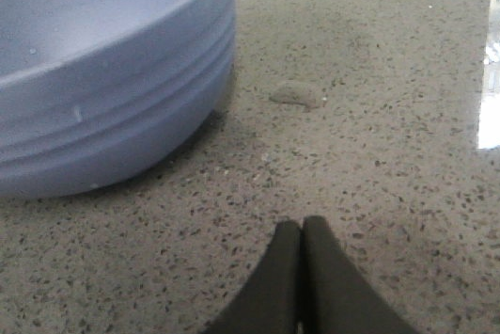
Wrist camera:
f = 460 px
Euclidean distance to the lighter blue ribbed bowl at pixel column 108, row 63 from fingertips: 8cm
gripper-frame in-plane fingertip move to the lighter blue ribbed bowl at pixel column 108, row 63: left: 6cm and up: 4cm
